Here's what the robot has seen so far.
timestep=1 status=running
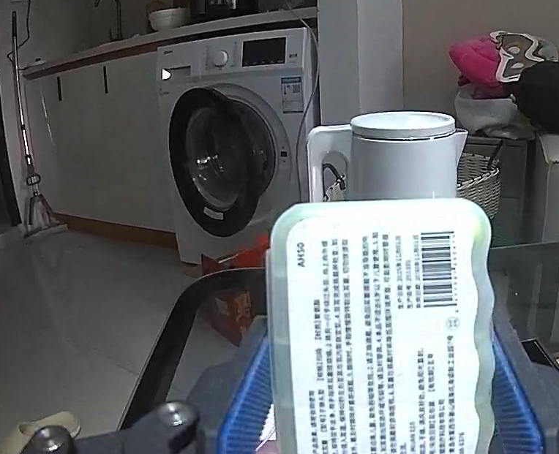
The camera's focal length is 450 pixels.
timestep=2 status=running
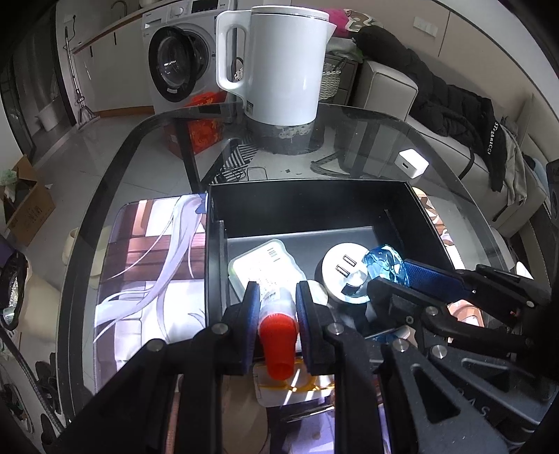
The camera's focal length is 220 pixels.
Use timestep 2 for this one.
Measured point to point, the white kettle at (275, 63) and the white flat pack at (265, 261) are 0.3 m apart.
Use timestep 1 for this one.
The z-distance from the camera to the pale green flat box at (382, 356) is 0.1 m.
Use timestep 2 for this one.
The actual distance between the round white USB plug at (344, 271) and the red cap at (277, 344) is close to 0.1 m.
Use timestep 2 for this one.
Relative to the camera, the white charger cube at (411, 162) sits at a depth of 0.3 m.
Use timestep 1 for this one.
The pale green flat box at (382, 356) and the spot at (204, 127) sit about 1.5 m from each other.
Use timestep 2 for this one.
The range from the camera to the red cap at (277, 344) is 0.1 m.
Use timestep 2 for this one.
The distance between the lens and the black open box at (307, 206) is 0.2 m.
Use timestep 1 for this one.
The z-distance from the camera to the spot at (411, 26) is 1.6 m.
